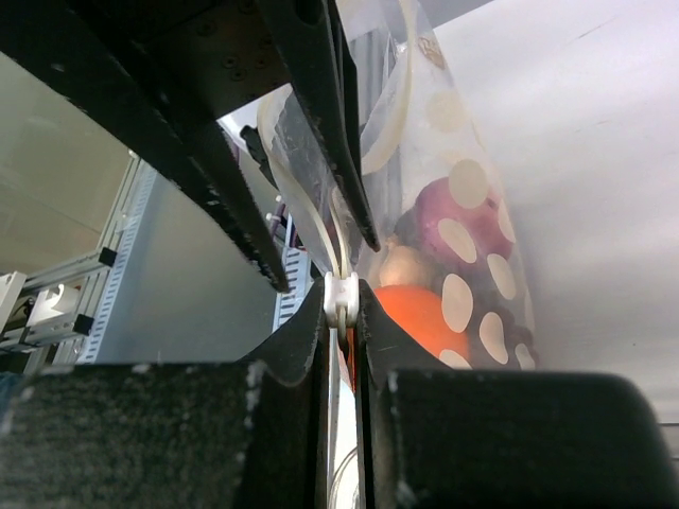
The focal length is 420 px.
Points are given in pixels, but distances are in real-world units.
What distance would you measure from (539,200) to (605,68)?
0.517ft

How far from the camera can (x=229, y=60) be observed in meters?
0.149

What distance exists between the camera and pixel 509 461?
30mm

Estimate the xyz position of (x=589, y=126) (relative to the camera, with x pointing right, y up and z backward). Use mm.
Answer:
(228, 121, -383)

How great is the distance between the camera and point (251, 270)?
0.532 m

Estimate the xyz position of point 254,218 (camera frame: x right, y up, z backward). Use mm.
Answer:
(-33, 14, -151)

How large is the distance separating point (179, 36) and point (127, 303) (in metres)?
0.605

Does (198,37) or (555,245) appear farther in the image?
(555,245)

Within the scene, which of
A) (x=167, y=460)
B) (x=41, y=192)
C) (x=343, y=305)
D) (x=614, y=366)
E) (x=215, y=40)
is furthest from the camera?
(x=41, y=192)

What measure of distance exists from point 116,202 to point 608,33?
84.0 centimetres

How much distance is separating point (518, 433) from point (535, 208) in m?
0.384

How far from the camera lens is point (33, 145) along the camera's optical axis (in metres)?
1.384

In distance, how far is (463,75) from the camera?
0.500m

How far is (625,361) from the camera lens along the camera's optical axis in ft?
0.946

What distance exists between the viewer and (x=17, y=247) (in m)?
1.340

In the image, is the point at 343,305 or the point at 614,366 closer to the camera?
the point at 343,305

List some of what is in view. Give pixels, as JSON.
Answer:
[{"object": "purple round fruit", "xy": [456, 224]}, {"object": "zipper", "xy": [318, 228]}]

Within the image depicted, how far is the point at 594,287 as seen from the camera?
1.046ft
